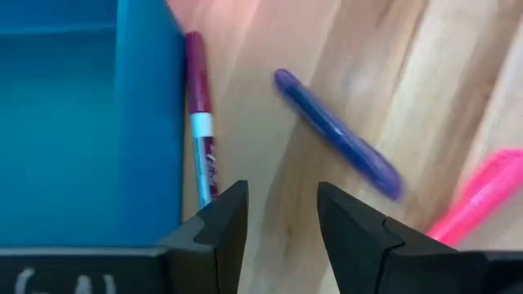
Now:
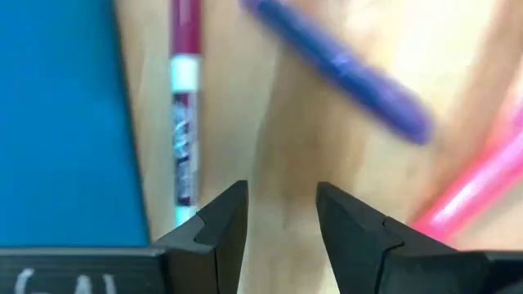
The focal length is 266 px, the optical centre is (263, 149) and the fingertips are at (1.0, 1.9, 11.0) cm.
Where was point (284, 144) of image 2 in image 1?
[292, 192]
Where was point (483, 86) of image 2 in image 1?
[444, 163]
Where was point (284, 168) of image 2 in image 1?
[290, 210]
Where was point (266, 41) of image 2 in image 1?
[287, 114]
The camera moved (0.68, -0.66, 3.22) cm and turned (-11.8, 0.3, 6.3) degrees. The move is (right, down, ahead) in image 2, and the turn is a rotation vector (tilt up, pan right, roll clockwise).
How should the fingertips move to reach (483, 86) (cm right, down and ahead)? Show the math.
Match in image 1: (444, 163)
Lens distortion: small
Without the rotation = (444, 163) rotated by (11.8, -0.3, -6.3) degrees = (443, 88)
Parallax in x = 443 - 483 = -40 px
Pixels from centre = 443 - 263 = 180 px
Depth = (focal length · move right - pixels from centre · move ahead) / parallax = (266 · 0.68 - 180 · 3.22) / (-40) = (180.88 - 579.6) / (-40) = -398.72 / (-40) = 10.0 cm
Right of the camera ≈ 8.4 cm
Down from the camera ≈ -2.4 cm
From the fingertips = (right, down, depth) - fingertips = (8.4, -2.4, 10.0) - (1.0, 1.9, 11.0) = (7.4, -4.3, -1.0) cm
Between the fingers? no
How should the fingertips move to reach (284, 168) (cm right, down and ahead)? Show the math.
Match in image 1: (290, 210)
Lens distortion: small
Without the rotation = (290, 210) rotated by (11.8, -0.3, -6.3) degrees = (291, 151)
Parallax in y = 151 - 168 = -17 px
Pixels from centre = 151 - 149 = 2 px
Depth = (focal length · move down - pixels from centre · move ahead) / parallax = (266 · (-0.66) - 2 · 3.22) / (-17) = (-175.56 - 6.44) / (-17) = -182 / (-17) = 10.7 cm
Right of the camera = (x - centre x) · depth / focal length = (284 - 263) · 10.7 / 266 = 0.8 cm
Down from the camera = (y - centre y) · depth / focal length = (168 - 149) · 10.7 / 266 = 0.8 cm
From the fingertips = (right, down, depth) - fingertips = (0.8, 0.8, 10.7) - (1.0, 1.9, 11.0) = (-0.2, -1.1, -0.3) cm
Between the fingers? maybe
